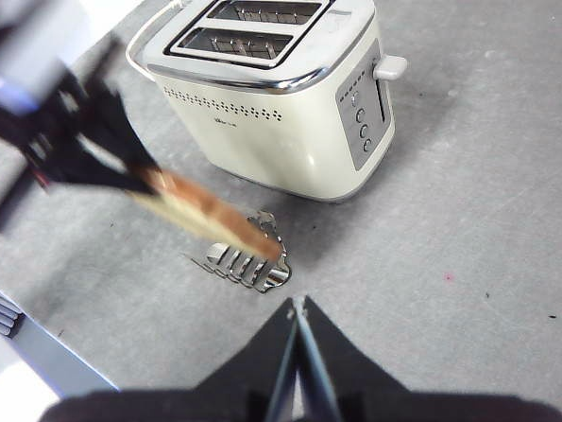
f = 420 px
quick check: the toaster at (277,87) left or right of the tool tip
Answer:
left
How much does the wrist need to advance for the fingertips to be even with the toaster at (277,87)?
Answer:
28.1 cm
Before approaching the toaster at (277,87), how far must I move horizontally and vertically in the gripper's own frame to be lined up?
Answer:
left: 1.9 cm; up: 5.0 cm
